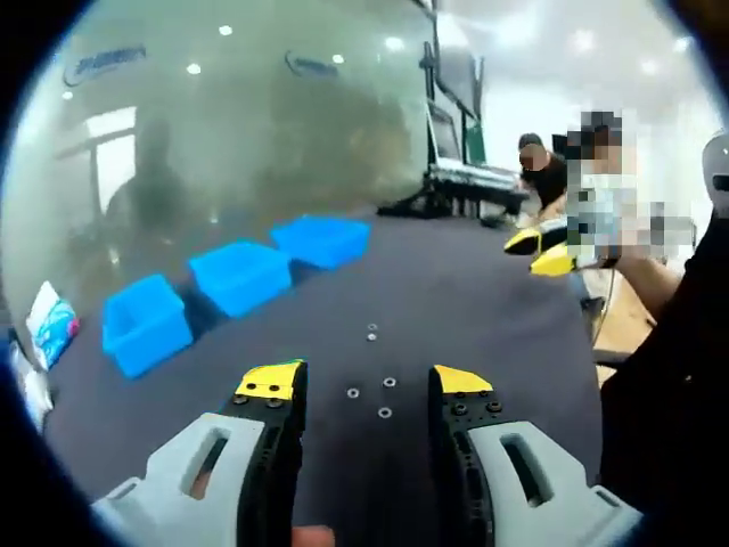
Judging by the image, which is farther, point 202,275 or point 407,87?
point 407,87

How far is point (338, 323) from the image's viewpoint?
0.872 ft

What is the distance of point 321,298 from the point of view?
1.036 ft

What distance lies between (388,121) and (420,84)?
0.404 m

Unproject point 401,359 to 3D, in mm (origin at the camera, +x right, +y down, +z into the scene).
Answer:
(27, 88, 211)

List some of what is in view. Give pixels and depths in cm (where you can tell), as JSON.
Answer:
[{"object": "tissue pack", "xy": [51, 324]}, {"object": "dark table", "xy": [478, 308], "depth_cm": 27.7}]

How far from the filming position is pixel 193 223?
0.426 metres

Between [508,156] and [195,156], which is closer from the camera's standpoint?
[195,156]

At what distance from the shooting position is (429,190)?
0.698 m

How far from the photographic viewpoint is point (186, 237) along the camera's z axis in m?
0.418

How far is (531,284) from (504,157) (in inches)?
100.44

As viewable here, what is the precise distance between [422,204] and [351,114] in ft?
1.375

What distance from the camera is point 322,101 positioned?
2.089ft

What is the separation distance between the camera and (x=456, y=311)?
0.903 ft

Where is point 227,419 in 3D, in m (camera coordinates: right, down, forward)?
(-0.042, 0.046, 0.050)

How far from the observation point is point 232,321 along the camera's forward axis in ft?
0.864

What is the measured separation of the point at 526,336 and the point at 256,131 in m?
0.681

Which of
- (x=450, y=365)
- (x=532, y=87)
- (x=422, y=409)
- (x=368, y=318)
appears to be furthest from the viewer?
(x=532, y=87)
